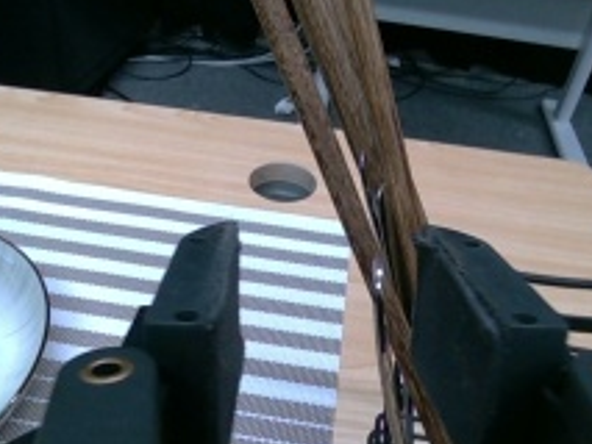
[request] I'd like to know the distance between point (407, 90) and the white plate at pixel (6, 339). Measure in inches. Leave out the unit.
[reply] 71.4
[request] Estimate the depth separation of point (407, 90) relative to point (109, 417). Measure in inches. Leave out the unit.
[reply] 75.3
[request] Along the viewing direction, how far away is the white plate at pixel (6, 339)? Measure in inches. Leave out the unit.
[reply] 11.8
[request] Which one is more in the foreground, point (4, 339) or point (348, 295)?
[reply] point (4, 339)
